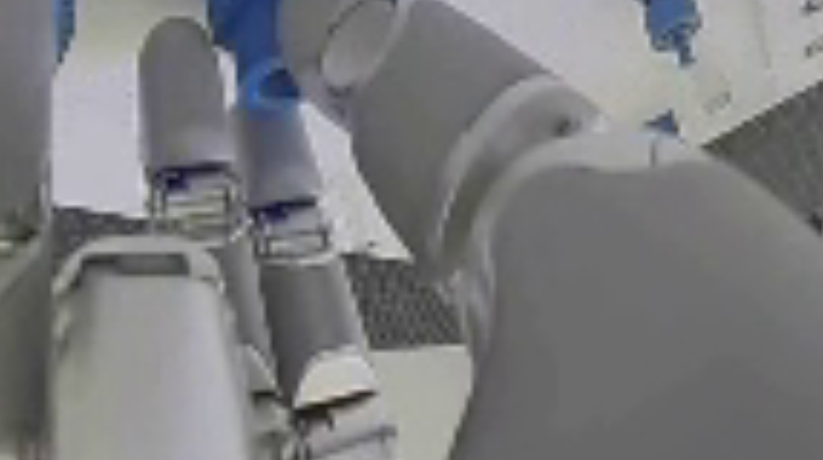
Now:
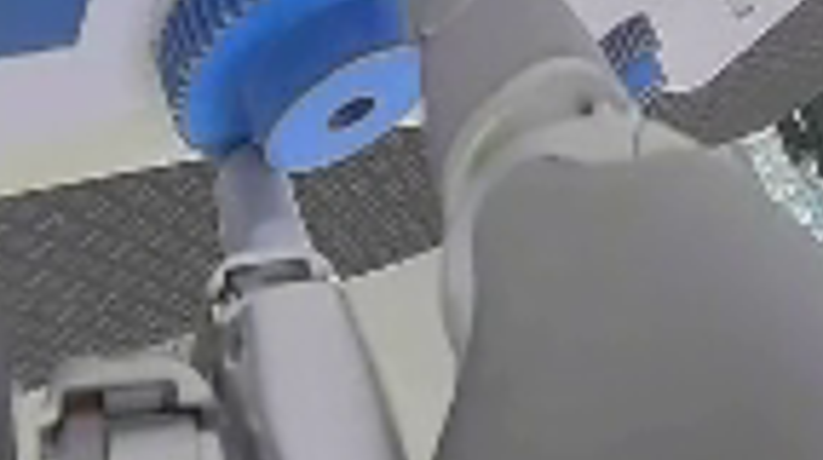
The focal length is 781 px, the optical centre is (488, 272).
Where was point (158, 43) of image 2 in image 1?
out of view
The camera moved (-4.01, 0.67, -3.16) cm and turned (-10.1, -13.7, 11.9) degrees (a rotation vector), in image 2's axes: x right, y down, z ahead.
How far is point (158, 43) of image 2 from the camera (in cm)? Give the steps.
Match in image 1: out of view, so can't triangulate
Depth ≈ 12.5 cm
